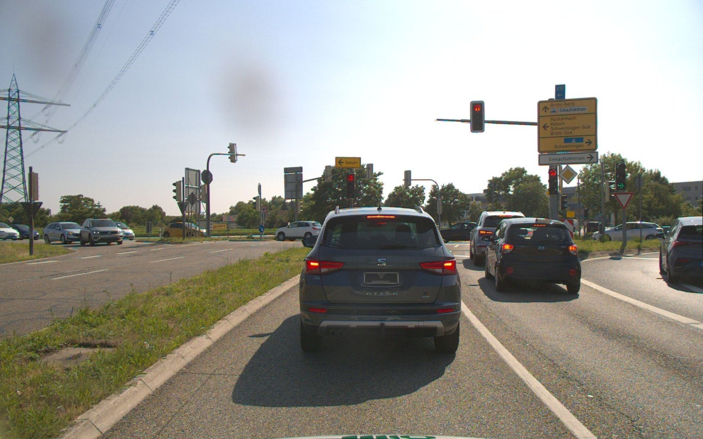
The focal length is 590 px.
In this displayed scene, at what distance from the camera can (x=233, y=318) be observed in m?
8.25

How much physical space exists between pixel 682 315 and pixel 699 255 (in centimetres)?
496

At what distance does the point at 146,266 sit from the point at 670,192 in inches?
3116

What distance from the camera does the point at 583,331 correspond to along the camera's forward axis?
313 inches

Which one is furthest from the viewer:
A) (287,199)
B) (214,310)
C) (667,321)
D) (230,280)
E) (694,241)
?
(287,199)

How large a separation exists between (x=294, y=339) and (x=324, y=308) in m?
1.34

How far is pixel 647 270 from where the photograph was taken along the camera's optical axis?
663 inches

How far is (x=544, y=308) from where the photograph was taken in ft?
32.1

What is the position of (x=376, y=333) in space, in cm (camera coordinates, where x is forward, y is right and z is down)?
(605, 19, 115)

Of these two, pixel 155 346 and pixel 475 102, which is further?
pixel 475 102

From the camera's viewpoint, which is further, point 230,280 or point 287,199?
point 287,199

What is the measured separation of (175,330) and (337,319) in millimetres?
2166

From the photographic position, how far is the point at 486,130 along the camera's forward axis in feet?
91.7

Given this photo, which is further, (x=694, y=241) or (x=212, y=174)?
(x=212, y=174)

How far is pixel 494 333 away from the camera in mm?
7601

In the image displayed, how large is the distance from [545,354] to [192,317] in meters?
4.43

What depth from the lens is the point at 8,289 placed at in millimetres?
11892

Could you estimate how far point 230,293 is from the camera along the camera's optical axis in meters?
10.1

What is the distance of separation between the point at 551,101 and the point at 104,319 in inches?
917

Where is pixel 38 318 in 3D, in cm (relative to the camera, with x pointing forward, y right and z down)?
(839, -452, 139)

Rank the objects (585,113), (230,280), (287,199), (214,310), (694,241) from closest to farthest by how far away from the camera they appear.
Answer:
(214,310) → (230,280) → (694,241) → (585,113) → (287,199)

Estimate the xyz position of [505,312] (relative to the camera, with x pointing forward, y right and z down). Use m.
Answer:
(9.43, 2.37, 1.48)

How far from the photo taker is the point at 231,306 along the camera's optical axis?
351 inches
